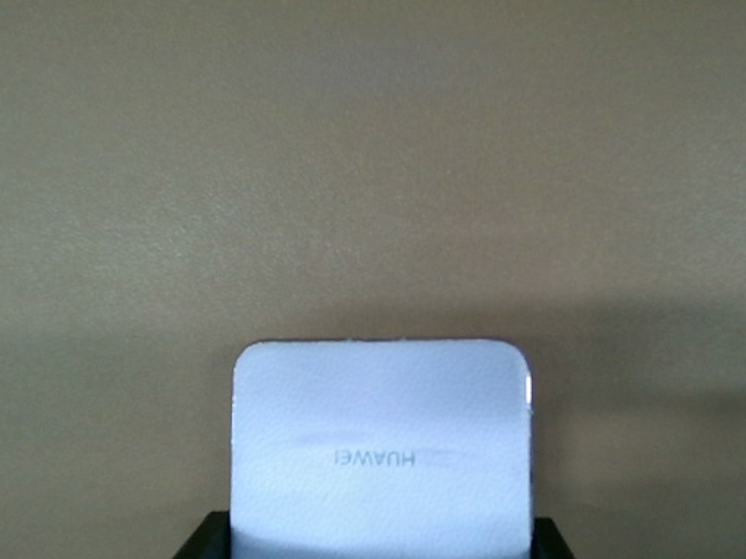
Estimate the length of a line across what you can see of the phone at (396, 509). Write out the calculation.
Physical size: about 7.2 cm
Edges: (231, 509), (530, 509)
Size in pixels = 530 - 231 = 299 px
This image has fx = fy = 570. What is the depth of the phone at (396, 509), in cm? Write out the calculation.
Depth = focal length * physical size / size in pixels = 570 * 7.2 / 299 = 13.7 cm
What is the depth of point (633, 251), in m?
0.153
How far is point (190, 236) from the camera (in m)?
0.155
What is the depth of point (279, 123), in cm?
15.2
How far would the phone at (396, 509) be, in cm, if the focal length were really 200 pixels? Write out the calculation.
Depth = focal length * physical size / size in pixels = 200 * 7.2 / 299 = 4.8 cm
